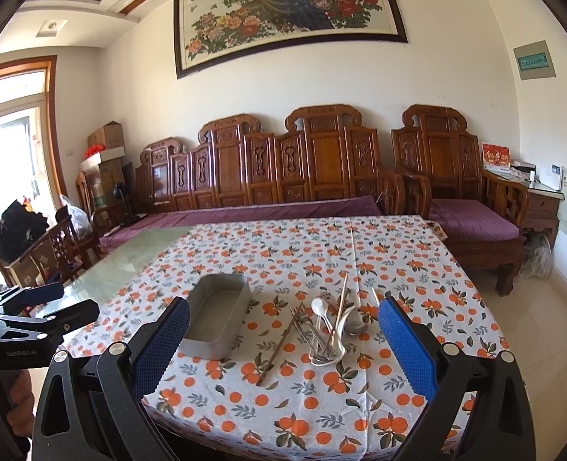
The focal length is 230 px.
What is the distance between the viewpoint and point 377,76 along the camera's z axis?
123.7cm

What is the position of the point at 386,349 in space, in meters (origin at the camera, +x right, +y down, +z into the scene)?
(0.177, 0.202, 0.333)

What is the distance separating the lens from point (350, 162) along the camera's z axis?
1433 mm

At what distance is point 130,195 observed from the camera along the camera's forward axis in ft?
6.327

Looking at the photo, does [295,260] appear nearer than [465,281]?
No

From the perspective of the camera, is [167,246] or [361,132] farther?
[361,132]

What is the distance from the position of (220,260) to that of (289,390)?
484 millimetres

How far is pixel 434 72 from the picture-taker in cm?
109.6

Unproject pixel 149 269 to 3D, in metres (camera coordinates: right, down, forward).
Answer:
(-0.462, 0.133, 0.701)

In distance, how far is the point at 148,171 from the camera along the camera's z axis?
6.058ft

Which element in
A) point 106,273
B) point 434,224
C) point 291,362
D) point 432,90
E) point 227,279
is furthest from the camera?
point 432,90

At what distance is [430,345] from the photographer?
69 millimetres

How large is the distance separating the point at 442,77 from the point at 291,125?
1.207 m

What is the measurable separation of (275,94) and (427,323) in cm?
162.1

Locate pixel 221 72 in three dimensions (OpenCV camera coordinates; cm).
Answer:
(-47.4, -121.7, 144.7)

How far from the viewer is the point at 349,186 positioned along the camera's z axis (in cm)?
146.6

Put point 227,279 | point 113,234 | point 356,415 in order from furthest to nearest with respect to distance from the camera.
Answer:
point 113,234, point 227,279, point 356,415

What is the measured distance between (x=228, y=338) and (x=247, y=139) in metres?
1.479

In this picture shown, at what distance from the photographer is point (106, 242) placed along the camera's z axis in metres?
1.433

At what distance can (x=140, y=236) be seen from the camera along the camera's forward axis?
1.034m

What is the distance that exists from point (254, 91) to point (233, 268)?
138.7 centimetres

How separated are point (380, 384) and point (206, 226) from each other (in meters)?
0.931

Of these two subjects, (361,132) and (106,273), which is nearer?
(106,273)
